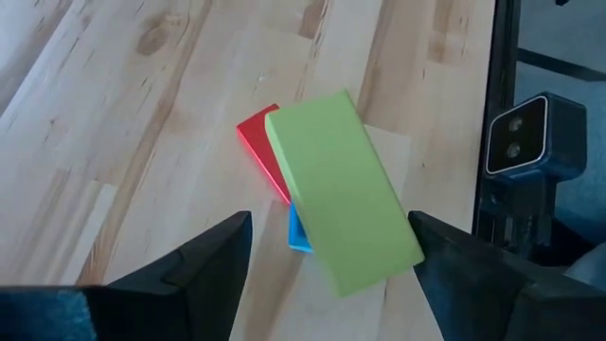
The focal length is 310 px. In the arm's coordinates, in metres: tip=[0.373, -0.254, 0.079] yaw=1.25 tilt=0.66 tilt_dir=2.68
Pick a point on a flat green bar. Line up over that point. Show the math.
Flat green bar: pixel (343, 189)
Spot straight below the gripper: (333, 226)
Error right in the image ≈ -0.001 m
Error up in the image ≈ 0.008 m
Image right, in the arm's axes = (cos(yaw), sin(yaw)) = (cos(1.25), sin(1.25)) = (0.315, 0.949)
Image up, in the arm's axes = (-sin(yaw), cos(yaw)) = (-0.949, 0.315)
Move = error right · image right + error up · image up = -0.001 · (0.315, 0.949) + 0.008 · (-0.949, 0.315) = (-0.008, 0.002) m
New position = tip + move = (0.373, -0.254) + (-0.008, 0.002) = (0.365, -0.252) m
Distance to move = √((-0.008)² + 0.002²) = 0.008 m
Already lined up (within 0.02 m)? 0.008 < 0.02, so yes
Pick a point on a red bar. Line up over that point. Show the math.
Red bar: pixel (260, 148)
Spot straight below the gripper: (333, 226)
Error right in the image ≈ -0.031 m
Error up in the image ≈ 0.057 m
Image right, in the arm's axes = (cos(yaw), sin(yaw)) = (cos(1.25), sin(1.25)) = (0.315, 0.949)
Image up, in the arm's axes = (-sin(yaw), cos(yaw)) = (-0.949, 0.315)
Move = error right · image right + error up · image up = -0.031 · (0.315, 0.949) + 0.057 · (-0.949, 0.315) = (-0.064, -0.011) m
New position = tip + move = (0.373, -0.254) + (-0.064, -0.011) = (0.309, -0.265) m
Distance to move = √((-0.064)² + (-0.011)²) = 0.065 m
Already lined up (within 0.02 m)? 0.065 ≥ 0.02, so no
